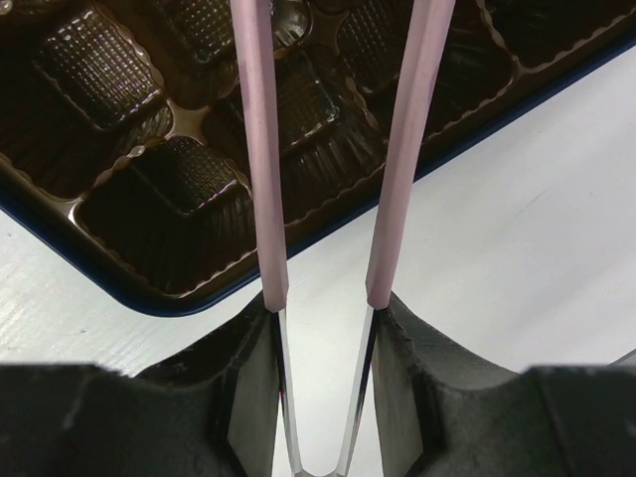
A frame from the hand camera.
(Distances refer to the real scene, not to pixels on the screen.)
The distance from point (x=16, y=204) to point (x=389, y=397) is 10 cm.
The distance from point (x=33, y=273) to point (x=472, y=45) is 19 cm.
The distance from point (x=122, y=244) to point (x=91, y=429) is 10 cm.
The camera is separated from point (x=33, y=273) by 18 cm.
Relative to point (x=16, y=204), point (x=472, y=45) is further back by 2 cm.
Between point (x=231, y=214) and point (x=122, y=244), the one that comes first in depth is point (x=122, y=244).
